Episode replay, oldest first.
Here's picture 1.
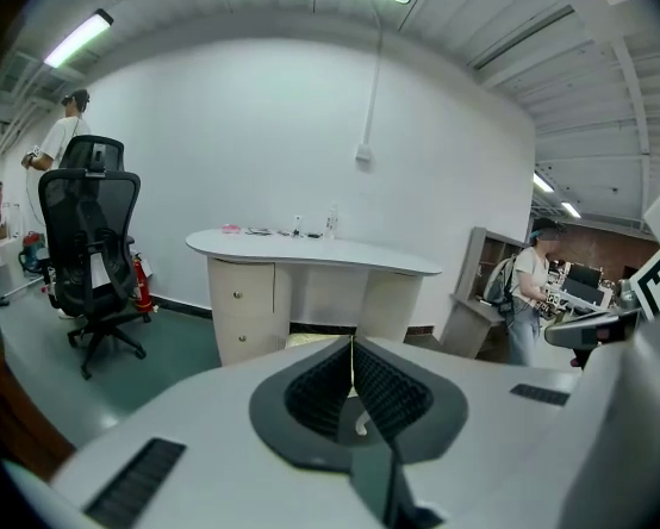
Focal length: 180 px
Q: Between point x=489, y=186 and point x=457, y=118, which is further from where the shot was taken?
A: point x=489, y=186
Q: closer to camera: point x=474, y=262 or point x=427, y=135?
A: point x=427, y=135
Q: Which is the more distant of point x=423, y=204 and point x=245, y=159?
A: point x=423, y=204
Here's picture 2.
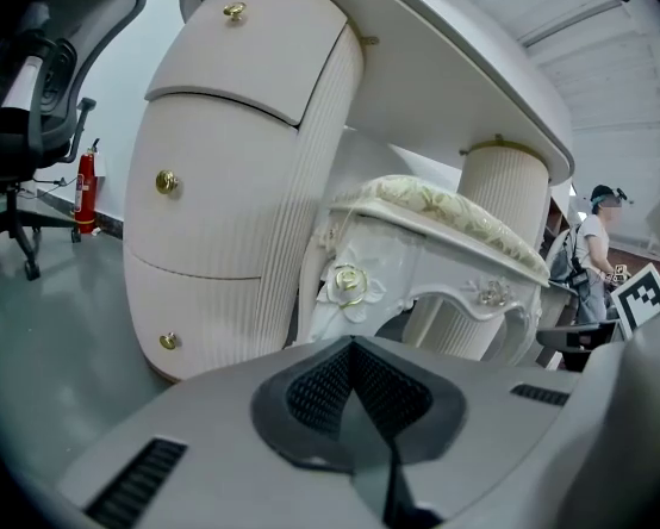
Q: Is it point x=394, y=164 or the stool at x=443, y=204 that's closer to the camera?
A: stool at x=443, y=204
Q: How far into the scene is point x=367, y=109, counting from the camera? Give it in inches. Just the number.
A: 16.2
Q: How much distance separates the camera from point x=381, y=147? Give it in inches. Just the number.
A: 25.0
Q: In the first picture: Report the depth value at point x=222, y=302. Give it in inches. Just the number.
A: 25.2
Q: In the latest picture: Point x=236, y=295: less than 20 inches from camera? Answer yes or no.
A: Yes.
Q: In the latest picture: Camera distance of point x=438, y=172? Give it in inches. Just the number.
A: 26.8
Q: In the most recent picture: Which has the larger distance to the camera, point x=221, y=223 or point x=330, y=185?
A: point x=330, y=185
